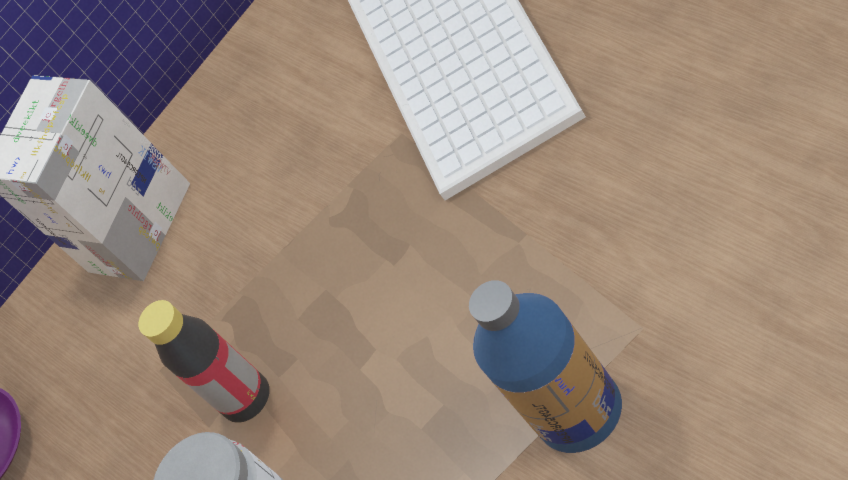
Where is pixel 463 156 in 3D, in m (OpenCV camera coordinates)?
(0.031, -0.066, 1.366)

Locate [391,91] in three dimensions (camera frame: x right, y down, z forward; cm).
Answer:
(-2.7, -12.5, 144.3)

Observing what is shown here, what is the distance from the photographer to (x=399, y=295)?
4.407ft

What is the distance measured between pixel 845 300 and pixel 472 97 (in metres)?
0.366

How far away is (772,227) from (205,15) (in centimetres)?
80.0

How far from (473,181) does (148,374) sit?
12.28 inches

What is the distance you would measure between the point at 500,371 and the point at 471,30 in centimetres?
41.2

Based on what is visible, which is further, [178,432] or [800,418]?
[178,432]

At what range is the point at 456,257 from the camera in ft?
4.392

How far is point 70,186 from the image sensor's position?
4.528 ft

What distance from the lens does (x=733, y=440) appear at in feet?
3.801

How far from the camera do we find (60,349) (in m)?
1.468

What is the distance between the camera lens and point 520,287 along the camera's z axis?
4.259ft

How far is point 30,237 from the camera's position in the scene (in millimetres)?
1778

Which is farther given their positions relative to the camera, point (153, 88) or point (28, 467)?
point (153, 88)

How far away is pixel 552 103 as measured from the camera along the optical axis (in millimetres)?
1356

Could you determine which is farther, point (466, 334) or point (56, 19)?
point (56, 19)
